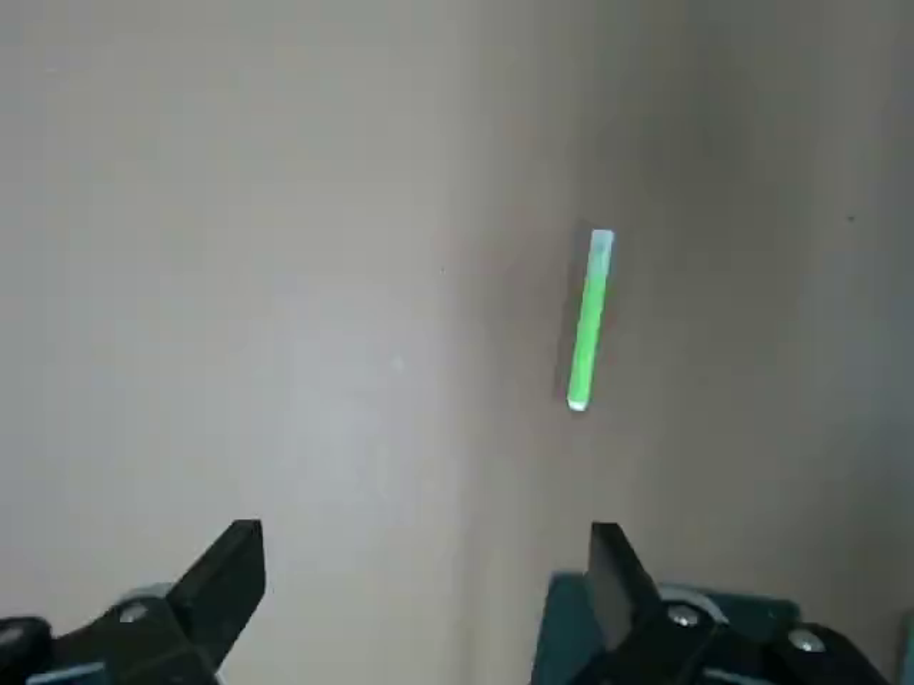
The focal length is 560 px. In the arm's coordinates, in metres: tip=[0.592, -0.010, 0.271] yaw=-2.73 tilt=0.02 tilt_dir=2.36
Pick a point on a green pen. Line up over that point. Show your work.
Green pen: at (601, 239)
Spot straight below the gripper: (452, 367)
Offset right in the picture ≈ 0.109 m
Offset up in the picture ≈ 0.095 m
Picture right, in the arm's axes = (cos(yaw), sin(yaw)) = (cos(-2.73), sin(-2.73)) = (-0.916, -0.400)
Picture up, in the arm's axes = (-sin(yaw), cos(yaw)) = (0.400, -0.916)
Move = offset right * picture right + offset up * picture up = 0.109 * (-0.916, -0.400) + 0.095 * (0.400, -0.916) = (-0.062, -0.131) m
New position = tip + move = (0.592, -0.010) + (-0.062, -0.131) = (0.530, -0.141) m
Distance to move = sqrt((-0.062)^2 + (-0.131)^2) = 0.145 m
Lined up before moving (within 0.02 m)? 0.145 >= 0.02, so no
